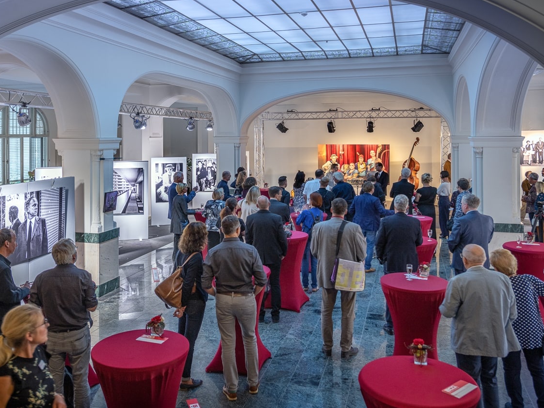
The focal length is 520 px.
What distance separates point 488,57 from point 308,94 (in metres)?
5.70

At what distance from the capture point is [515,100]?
765 cm

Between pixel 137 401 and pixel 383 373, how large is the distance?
61.0 inches

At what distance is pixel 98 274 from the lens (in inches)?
287

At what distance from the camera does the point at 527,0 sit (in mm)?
3119

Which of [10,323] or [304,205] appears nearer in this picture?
[10,323]

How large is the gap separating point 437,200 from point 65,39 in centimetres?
1179

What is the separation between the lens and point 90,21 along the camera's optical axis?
22.3 ft

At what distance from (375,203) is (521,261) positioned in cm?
213

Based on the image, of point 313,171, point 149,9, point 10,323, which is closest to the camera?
point 10,323

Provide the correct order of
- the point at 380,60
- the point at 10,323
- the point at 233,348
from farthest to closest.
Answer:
the point at 380,60
the point at 233,348
the point at 10,323

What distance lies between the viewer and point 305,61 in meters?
11.7

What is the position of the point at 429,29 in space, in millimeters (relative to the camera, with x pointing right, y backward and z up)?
(2574, -8552, 2855)

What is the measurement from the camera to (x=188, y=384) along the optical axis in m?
4.51

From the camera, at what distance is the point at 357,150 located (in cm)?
1845

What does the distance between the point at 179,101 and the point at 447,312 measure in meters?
16.2

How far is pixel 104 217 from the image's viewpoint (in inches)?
293

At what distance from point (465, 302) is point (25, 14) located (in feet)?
13.5

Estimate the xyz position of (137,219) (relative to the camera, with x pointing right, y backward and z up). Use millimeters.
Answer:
(-3008, -11530, -355)

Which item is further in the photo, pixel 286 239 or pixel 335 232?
pixel 286 239

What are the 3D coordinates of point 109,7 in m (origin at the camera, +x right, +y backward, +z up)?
(-2.18, -6.84, 2.63)

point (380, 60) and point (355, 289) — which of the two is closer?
point (355, 289)

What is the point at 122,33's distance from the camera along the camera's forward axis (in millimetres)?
7573
